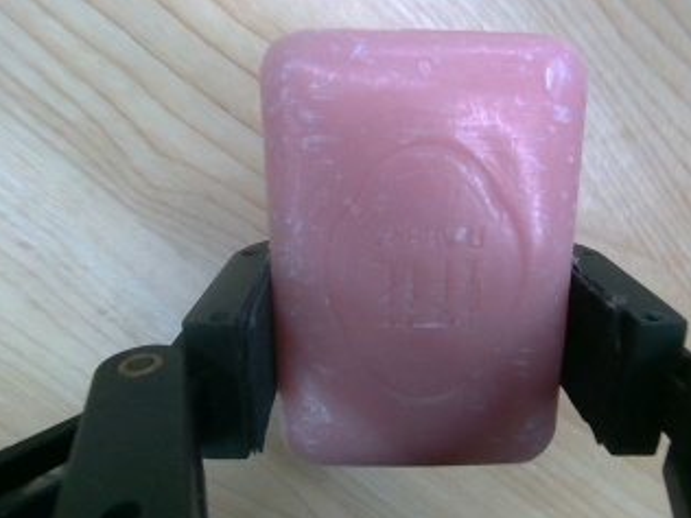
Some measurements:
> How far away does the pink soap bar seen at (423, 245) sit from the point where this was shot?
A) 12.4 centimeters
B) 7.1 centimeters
B) 7.1 centimeters
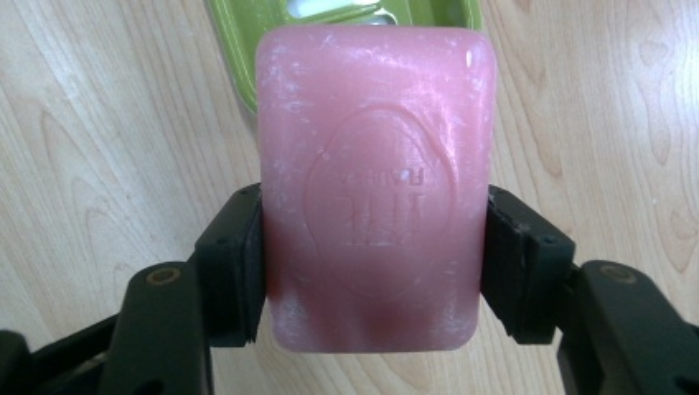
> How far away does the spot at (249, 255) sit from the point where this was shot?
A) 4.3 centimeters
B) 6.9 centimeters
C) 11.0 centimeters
B) 6.9 centimeters
